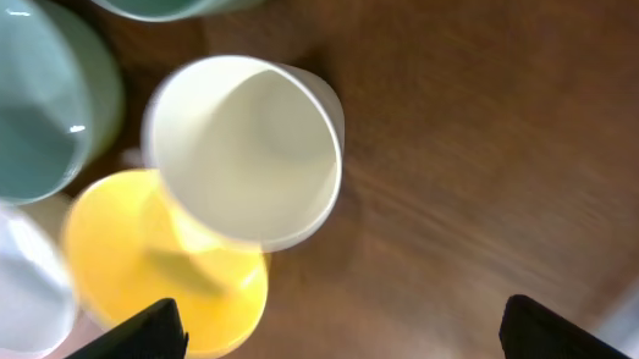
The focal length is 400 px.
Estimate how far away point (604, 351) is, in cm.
6.6
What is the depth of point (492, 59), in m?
0.208
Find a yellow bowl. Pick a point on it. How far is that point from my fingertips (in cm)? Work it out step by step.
Where the fingertips would meet: at (343, 318), depth ≈ 9.5 cm
Yellow bowl: at (135, 266), depth ≈ 26.3 cm
Ahead = object depth - fingertip depth = 26.3 - 9.5 = 16.8 cm
Right of the fingertips ≈ -14.1 cm
Down from the fingertips ≈ 2.5 cm
Total distance = √(ahead² + right² + down²) = √(16.8² + (-14.1)² + 2.5²) = 22.1 cm
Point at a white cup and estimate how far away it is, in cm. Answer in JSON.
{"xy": [243, 138], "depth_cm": 22.8}
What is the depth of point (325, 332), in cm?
28.0
